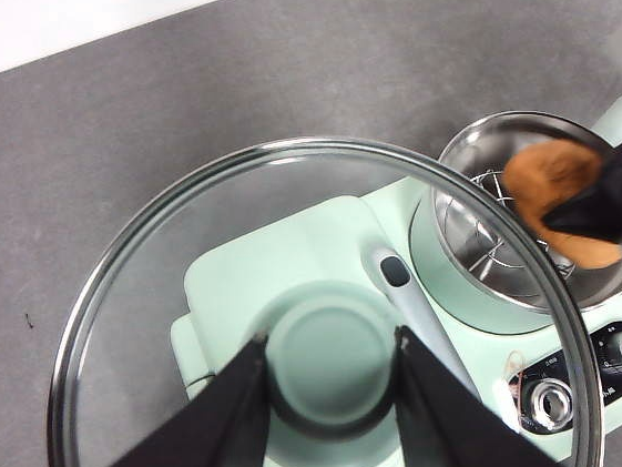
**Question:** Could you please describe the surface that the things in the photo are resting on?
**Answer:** They are resting on a plain, dark grey surface.

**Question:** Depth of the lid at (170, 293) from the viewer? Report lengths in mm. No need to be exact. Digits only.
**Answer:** 475

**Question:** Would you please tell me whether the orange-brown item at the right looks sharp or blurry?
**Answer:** It looks somewhat blurry.

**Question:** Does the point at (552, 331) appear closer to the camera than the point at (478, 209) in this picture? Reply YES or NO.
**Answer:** NO

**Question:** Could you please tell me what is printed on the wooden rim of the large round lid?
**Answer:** The rim is shiny metal, not wooden.

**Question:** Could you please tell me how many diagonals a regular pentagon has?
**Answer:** A regular pentagon has five diagonals.

